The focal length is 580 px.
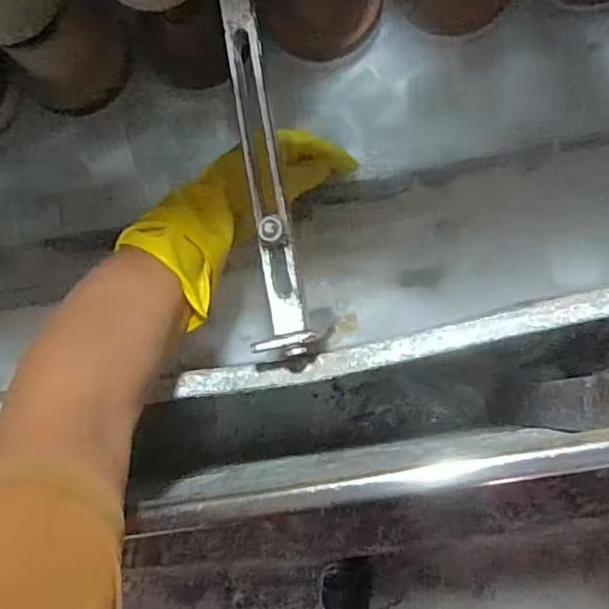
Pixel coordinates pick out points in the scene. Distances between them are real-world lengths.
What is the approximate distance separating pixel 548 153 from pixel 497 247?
0.103 m

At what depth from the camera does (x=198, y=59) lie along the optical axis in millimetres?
627

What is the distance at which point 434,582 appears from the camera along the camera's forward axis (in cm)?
116.9

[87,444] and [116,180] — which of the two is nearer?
[87,444]

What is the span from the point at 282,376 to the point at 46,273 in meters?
0.330

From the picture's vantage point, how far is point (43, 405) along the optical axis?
32.1 centimetres

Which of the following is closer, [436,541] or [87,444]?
[87,444]

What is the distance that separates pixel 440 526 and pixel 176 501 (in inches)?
35.71

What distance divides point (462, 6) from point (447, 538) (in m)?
0.959

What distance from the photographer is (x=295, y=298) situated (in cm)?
44.2

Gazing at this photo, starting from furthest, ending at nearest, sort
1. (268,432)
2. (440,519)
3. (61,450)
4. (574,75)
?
(440,519) > (268,432) > (574,75) > (61,450)

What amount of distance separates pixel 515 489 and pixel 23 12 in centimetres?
104.5

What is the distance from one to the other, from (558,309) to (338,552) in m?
0.862

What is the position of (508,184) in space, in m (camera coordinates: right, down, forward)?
(0.205, -0.120, 0.593)

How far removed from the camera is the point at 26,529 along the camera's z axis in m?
0.271

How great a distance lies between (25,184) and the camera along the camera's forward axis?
63.2 centimetres

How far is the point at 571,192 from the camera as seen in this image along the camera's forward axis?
0.588m

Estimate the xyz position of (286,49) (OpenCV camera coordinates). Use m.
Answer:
(-0.018, -0.251, 0.589)

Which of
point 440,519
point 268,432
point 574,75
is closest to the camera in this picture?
point 574,75

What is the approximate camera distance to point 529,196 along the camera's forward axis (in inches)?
23.27

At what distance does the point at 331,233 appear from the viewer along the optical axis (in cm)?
61.0

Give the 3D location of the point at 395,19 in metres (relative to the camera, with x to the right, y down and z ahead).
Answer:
(0.090, -0.282, 0.592)

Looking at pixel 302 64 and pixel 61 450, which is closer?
pixel 61 450
